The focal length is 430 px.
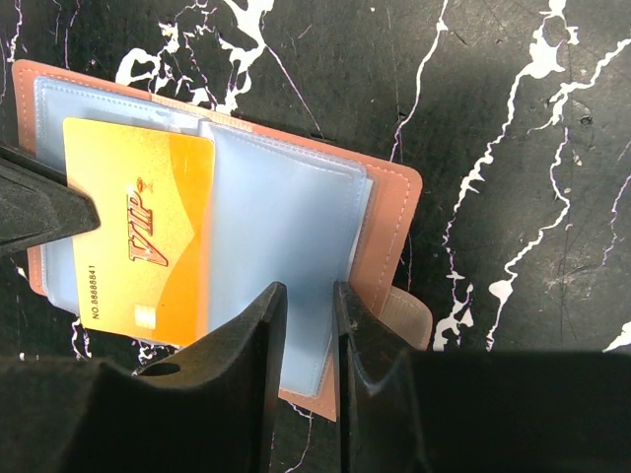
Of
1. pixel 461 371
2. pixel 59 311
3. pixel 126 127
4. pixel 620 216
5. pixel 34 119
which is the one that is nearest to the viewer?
pixel 461 371

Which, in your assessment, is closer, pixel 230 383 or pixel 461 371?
pixel 461 371

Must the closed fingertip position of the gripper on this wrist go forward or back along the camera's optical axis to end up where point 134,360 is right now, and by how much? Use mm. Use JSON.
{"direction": "forward", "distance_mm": 57}

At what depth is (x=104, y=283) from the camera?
0.169 m

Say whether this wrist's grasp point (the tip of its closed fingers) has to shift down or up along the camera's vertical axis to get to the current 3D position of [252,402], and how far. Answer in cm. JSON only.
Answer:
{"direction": "down", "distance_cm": 1.7}

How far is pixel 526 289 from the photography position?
0.134 m

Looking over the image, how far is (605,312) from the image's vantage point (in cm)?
12.8

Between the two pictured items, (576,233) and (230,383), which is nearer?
(230,383)

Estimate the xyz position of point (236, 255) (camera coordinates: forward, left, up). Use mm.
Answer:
(156, 29, -7)

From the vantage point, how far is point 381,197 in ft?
0.450

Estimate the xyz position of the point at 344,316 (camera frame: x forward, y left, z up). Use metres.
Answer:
(0.108, -0.007, -0.020)

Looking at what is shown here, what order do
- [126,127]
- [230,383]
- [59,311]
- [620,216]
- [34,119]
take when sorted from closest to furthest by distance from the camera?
[230,383]
[620,216]
[126,127]
[34,119]
[59,311]

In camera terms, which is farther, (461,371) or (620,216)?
(620,216)

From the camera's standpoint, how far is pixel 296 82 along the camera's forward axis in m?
0.138

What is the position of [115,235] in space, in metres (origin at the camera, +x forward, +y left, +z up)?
(0.162, 0.074, 0.001)

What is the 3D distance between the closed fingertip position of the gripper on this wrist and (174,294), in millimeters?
54

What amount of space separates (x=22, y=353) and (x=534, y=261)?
25.7cm

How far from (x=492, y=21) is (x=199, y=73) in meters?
0.095

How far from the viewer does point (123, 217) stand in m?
0.159

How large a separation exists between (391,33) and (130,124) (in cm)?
9.6

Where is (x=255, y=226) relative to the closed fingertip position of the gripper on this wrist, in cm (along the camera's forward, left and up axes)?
(0.1, 1.8, 2.3)

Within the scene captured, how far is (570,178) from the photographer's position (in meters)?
0.120

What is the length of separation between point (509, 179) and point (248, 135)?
8.4 centimetres

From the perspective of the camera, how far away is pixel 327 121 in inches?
5.48

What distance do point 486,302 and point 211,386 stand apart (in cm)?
10.7

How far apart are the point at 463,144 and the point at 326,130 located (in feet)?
0.142

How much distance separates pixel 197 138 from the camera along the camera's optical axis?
0.476 ft
